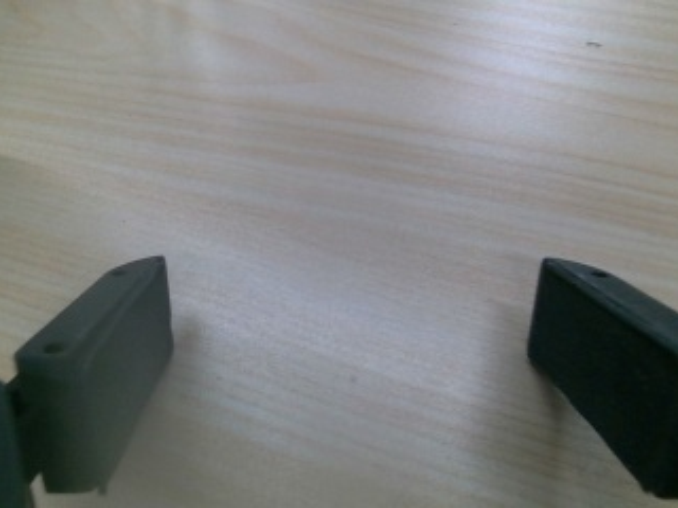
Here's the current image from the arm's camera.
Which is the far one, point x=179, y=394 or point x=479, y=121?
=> Given point x=179, y=394 and point x=479, y=121, the farther one from the lens is point x=479, y=121.
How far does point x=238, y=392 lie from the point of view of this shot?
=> Point x=238, y=392 has a depth from the camera of 9.7 cm.
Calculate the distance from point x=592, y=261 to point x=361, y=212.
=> The straight-line distance between point x=592, y=261 and point x=361, y=212 is 5.8 cm.
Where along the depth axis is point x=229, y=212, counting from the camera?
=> Seen from the camera, point x=229, y=212 lies at a depth of 11.8 cm.
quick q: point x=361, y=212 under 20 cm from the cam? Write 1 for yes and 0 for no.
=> 1
